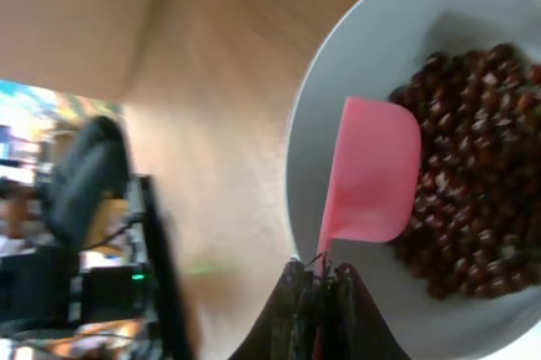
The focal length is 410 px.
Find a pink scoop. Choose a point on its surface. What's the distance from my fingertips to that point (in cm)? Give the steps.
Where the fingertips would meet: pixel (327, 283), depth ≈ 9.5 cm
Pink scoop: pixel (377, 147), depth ≈ 12.2 cm
Ahead = object depth - fingertip depth = 12.2 - 9.5 = 2.7 cm
Right of the fingertips ≈ 1.5 cm
Down from the fingertips ≈ -3.1 cm
Straight-line distance = √(ahead² + right² + down²) = √(2.7² + 1.5² + (-3.1)²) = 4.4 cm
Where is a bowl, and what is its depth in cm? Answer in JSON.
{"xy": [458, 5], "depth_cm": 13.7}
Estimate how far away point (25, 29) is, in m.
0.773
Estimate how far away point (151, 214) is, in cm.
58.4
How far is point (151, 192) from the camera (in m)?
0.627
